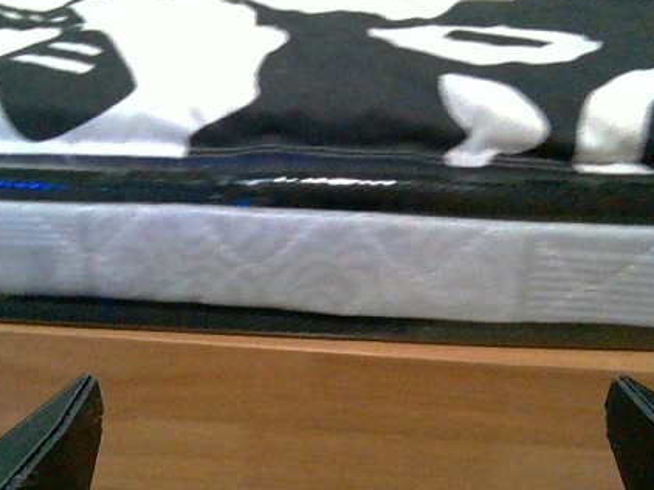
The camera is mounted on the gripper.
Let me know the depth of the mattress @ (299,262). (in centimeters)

26.4

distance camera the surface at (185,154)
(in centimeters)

26.0

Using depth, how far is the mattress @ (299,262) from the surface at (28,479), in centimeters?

19.5

